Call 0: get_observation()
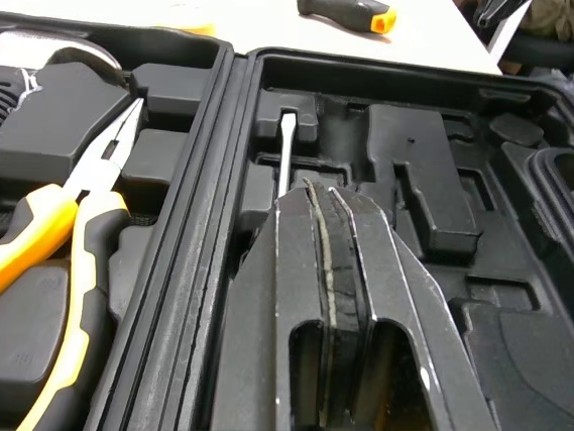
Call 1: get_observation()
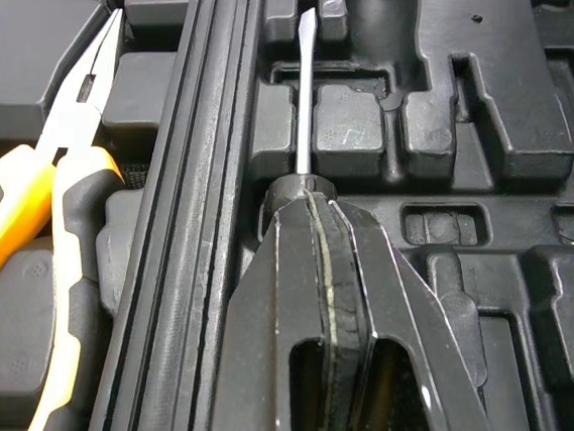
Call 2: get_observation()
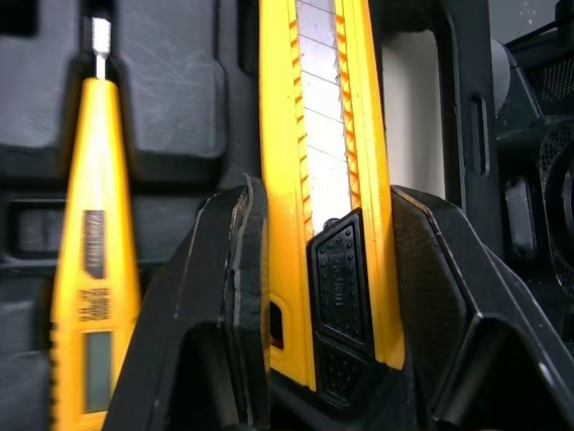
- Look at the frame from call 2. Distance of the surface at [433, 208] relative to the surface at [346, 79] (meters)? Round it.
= 0.05
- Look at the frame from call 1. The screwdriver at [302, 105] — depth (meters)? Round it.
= 0.13
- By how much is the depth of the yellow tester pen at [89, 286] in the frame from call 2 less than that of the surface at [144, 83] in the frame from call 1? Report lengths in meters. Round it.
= 0.05
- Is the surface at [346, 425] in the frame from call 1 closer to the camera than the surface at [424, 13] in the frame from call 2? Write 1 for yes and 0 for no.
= 1
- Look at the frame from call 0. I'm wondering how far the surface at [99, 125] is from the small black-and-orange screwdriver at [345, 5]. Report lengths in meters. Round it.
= 0.27
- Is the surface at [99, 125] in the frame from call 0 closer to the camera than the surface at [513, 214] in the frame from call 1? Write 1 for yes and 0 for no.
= 0
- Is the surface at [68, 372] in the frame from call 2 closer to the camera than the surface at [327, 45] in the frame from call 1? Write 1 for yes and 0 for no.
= 1
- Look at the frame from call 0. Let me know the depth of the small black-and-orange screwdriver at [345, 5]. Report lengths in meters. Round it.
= 0.36
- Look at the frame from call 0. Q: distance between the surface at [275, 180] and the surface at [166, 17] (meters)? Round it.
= 0.28
